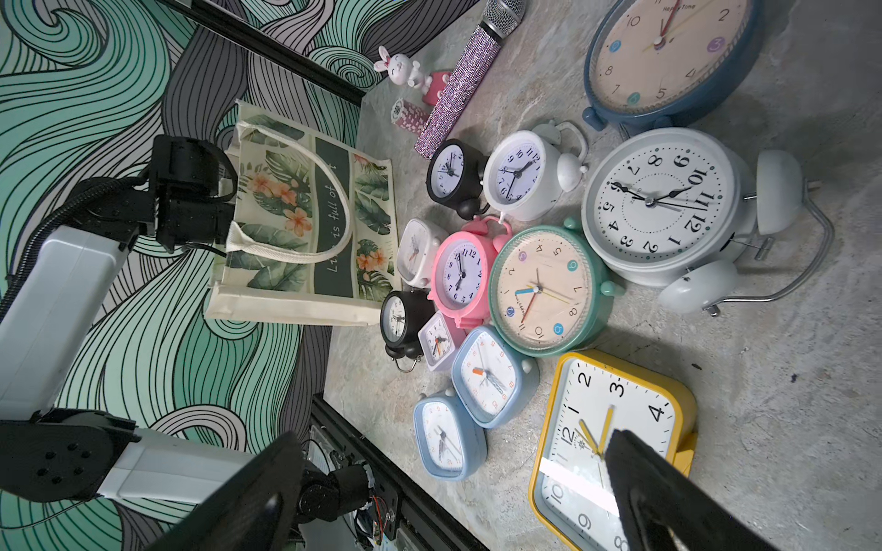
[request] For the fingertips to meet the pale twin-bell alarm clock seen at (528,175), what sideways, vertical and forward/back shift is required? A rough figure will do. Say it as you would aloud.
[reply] right: eight centimetres, up: two centimetres and forward: twenty-nine centimetres
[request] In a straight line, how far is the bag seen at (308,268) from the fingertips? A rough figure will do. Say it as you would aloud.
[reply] forty-two centimetres
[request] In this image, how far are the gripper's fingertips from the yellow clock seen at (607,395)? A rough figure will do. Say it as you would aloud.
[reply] twenty-two centimetres
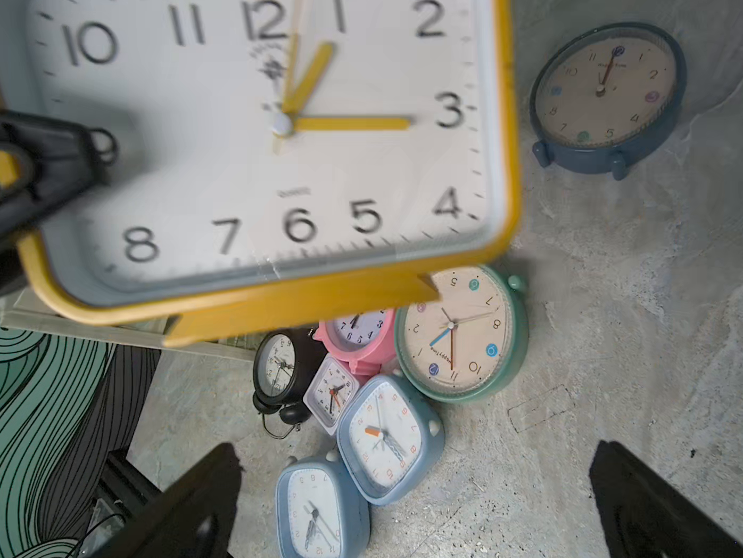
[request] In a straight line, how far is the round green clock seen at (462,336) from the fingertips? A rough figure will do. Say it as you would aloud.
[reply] twenty-four centimetres
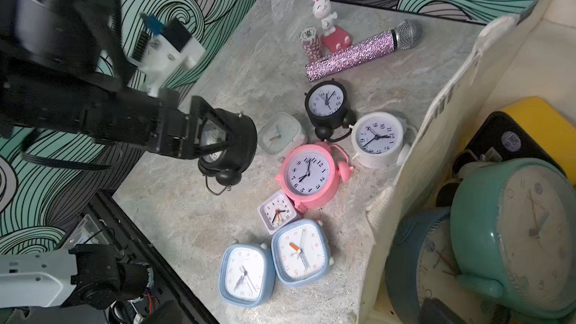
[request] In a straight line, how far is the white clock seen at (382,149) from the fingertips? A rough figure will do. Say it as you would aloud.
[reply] thirty-six centimetres
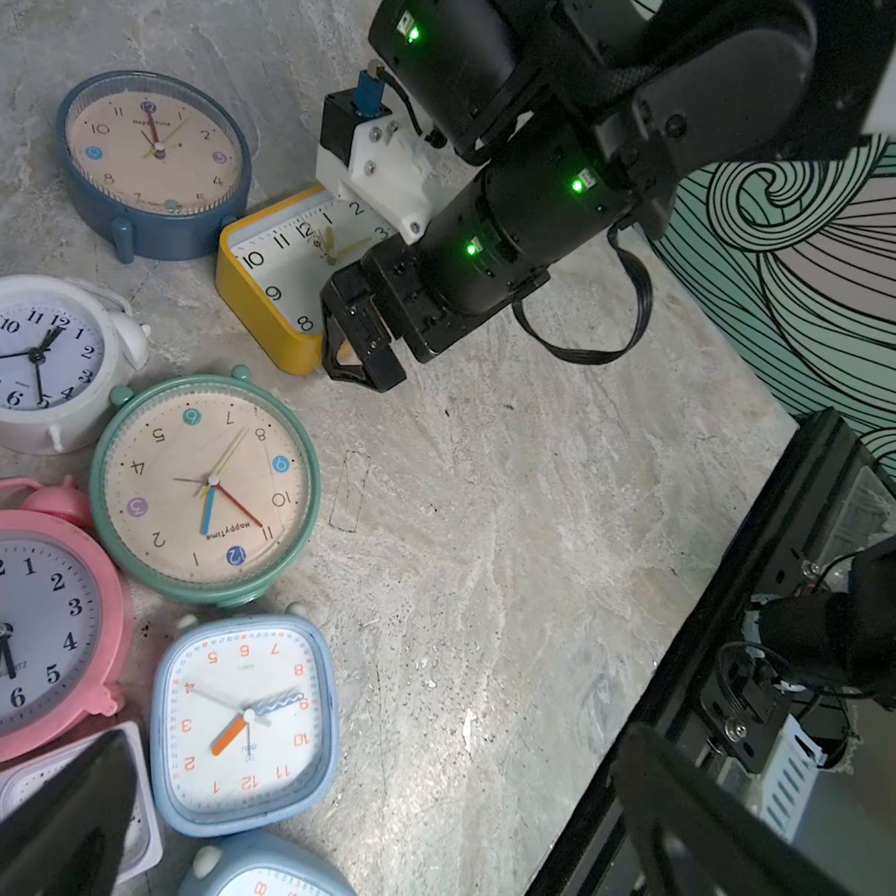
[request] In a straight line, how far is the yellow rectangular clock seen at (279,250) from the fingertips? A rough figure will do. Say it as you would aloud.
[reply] thirty-two centimetres
